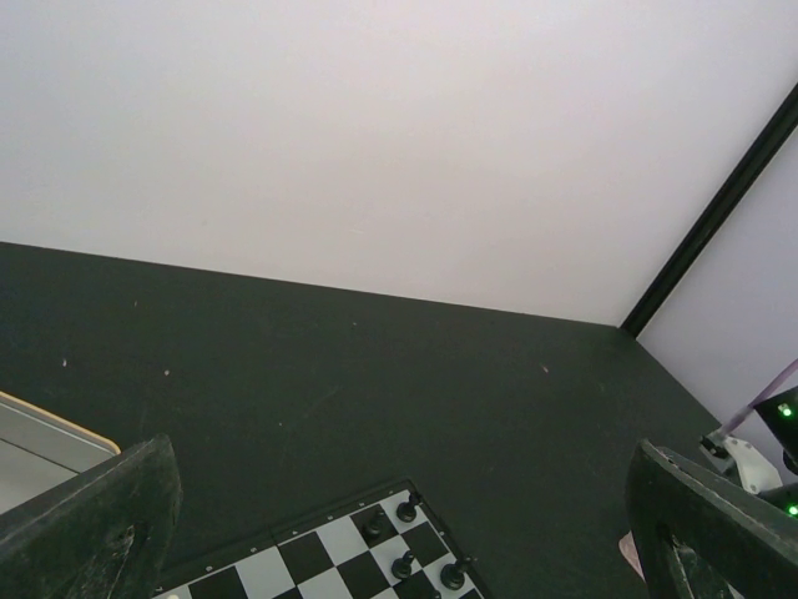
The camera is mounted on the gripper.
What's the depth of the black pawn at pixel 403,567 in this frame? (in millimeters)

~367 mm

How far sideways, vertically and forward or back is the board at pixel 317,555 from the tool tip? (in millimeters)

Left: 65 mm / down: 253 mm / forward: 171 mm

How far is the black pawn at pixel 403,567 from the tool's pointing line, up or down, in the wrist camera image? (in millimeters)

Down: 266 mm

